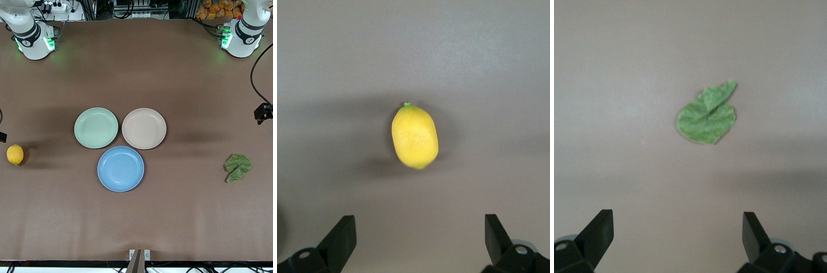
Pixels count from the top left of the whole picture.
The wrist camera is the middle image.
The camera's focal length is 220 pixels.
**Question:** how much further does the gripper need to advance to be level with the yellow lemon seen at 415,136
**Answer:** About 119 mm, forward only.

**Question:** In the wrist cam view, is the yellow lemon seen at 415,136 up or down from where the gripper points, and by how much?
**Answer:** Offset is 48 mm up.

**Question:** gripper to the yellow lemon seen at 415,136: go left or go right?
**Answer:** Easy: left.

